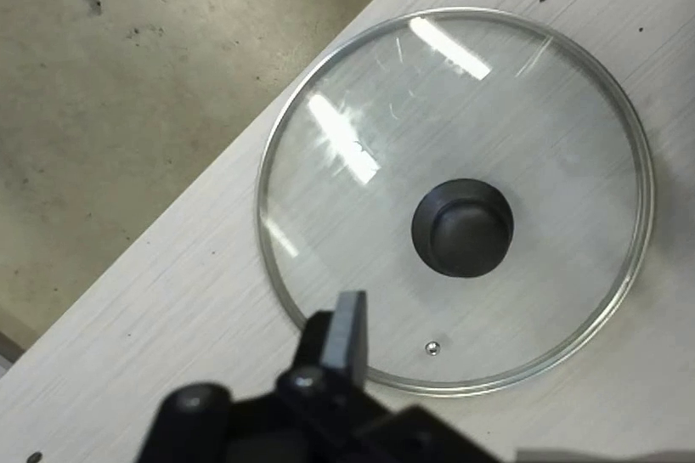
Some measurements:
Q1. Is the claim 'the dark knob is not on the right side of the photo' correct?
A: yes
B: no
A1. B

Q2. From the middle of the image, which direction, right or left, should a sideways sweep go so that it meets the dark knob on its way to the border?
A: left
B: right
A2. B

